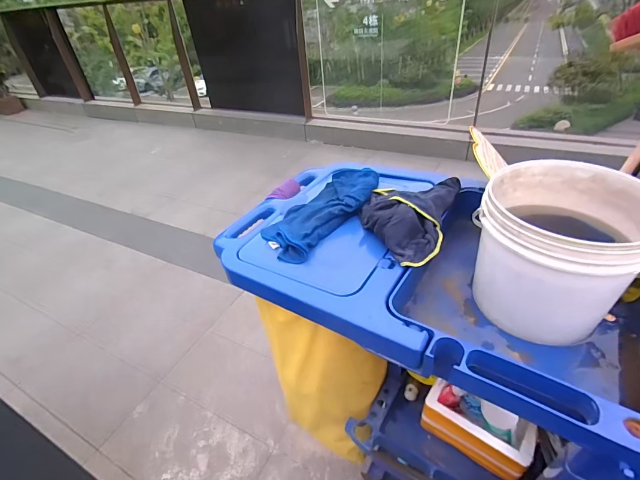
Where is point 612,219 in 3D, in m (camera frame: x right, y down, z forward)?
(0.434, -0.031, 0.520)

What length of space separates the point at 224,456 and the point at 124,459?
1.203ft

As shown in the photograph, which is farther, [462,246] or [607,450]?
[462,246]

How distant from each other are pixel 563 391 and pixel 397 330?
0.636 feet

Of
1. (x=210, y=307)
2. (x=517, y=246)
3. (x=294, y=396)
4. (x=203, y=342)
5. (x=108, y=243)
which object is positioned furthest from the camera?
(x=108, y=243)

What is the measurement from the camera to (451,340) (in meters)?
0.449

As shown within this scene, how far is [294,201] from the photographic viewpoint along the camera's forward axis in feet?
2.588

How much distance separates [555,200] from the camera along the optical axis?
0.570 metres

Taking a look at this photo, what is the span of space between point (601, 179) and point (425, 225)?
0.258m

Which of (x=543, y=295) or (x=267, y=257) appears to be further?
(x=267, y=257)

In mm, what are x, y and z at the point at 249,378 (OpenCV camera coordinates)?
(-289, 572, 1441)

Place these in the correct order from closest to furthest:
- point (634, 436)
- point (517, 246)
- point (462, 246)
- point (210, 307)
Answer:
point (634, 436), point (517, 246), point (462, 246), point (210, 307)

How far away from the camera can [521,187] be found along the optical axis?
56.9 cm

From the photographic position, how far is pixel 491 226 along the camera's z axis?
480 millimetres

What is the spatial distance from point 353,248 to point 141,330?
1.695m

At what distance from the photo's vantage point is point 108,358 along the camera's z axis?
5.081 ft

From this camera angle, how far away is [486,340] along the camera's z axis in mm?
533

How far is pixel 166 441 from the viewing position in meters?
1.302

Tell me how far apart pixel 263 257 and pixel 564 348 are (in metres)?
0.499

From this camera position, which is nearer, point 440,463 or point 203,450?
point 440,463

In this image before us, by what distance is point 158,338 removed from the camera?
184.1 centimetres

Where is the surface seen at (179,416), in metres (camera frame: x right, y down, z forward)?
(-0.557, 0.697, 1.380)

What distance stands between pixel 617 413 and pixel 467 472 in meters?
0.461
